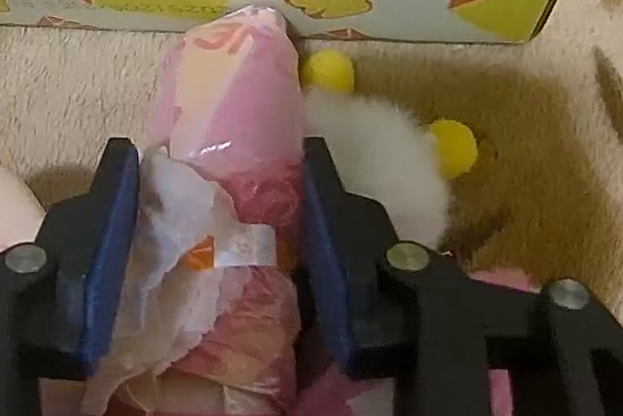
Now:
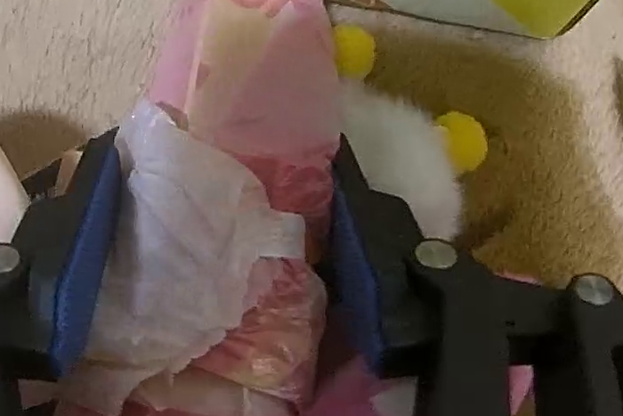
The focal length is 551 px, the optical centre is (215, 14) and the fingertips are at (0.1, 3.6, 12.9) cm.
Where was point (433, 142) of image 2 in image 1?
[422, 152]
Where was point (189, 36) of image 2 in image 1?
[171, 82]
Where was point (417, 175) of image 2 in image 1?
[398, 182]
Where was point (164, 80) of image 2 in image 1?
[155, 123]
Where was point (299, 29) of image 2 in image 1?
[258, 60]
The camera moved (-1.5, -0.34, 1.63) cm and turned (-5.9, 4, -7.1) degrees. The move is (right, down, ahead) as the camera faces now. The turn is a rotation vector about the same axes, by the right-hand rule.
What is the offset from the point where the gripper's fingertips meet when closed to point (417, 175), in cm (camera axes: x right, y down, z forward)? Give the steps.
In image 1: (398, 182)
Lens distortion: significant, but it mostly cancels in the depth
With the camera's turn undone = (398, 182) rotated by (5.9, -4, 7.1) degrees = (334, 137)
Disparity in x = 334 - 417 = -83 px
Pixels from centre = 334 - 215 = 119 px
Depth = (focal length · move right - pixels from centre · move ahead) / disparity = (551 · (-1.5) - 119 · 1.63) / (-83) = (-826.5 - 193.97) / (-83) = -1020.47 / (-83) = 12.3 cm
Right of the camera ≈ 4.9 cm
Down from the camera ≈ 3.9 cm
Offset = (right, down, depth) - fingertips = (4.9, 3.9, 12.3) - (0.1, 3.6, 12.9) = (4.8, 0.3, -0.6) cm
Between the fingers? maybe
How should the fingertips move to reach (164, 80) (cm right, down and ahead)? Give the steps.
In image 1: (155, 123)
Lens distortion: small
With the camera's turn undone = (155, 123) rotated by (5.9, -4, 7.1) degrees = (107, 55)
Disparity in x = 107 - 164 = -57 px
Pixels from centre = 107 - 215 = -108 px
Depth = (focal length · move right - pixels from centre · move ahead) / disparity = (551 · (-1.5) - (-108) · 1.63) / (-57) = (-826.5 - (-176.04)) / (-57) = -650.46 / (-57) = 11.4 cm
Right of the camera = (x - centre x) · depth / focal length = (164 - 215) · 11.4 / 551 = -1.1 cm
Down from the camera = (y - centre y) · depth / focal length = (80 - 14) · 11.4 / 551 = 1.4 cm
Offset = (right, down, depth) - fingertips = (-1.1, 1.4, 11.4) - (0.1, 3.6, 12.9) = (-1.2, -2.2, -1.5) cm
Between the fingers? no
